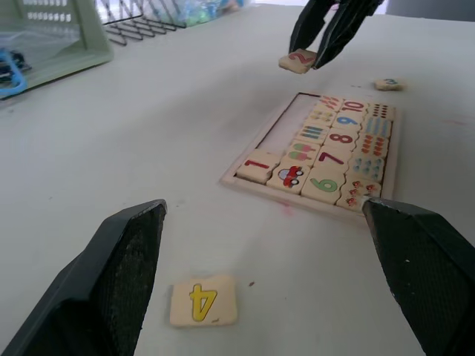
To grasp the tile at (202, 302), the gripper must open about 1.4 in.
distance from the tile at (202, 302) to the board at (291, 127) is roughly 7.8 in
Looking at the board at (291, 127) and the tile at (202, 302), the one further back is the board.
